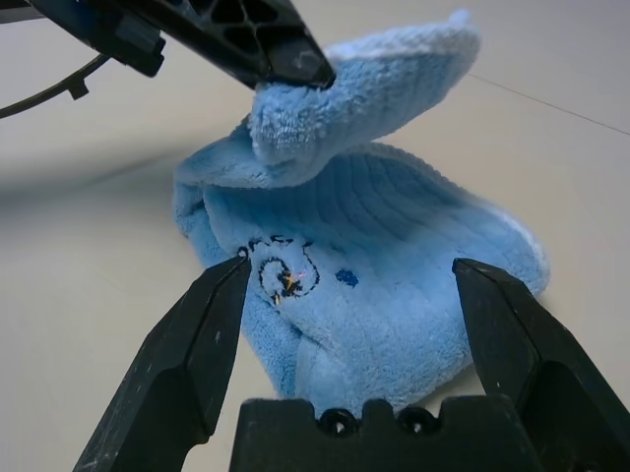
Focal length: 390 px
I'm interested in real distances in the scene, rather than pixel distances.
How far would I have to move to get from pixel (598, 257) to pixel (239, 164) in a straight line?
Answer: The distance of pixel (598, 257) from pixel (239, 164) is about 22.9 centimeters.
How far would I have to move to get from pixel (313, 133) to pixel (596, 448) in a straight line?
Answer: The distance of pixel (313, 133) from pixel (596, 448) is about 12.2 centimeters.
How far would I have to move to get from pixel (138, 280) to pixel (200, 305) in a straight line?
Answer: The distance of pixel (138, 280) from pixel (200, 305) is about 13.9 centimeters.
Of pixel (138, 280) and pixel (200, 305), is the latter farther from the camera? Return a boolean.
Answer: False
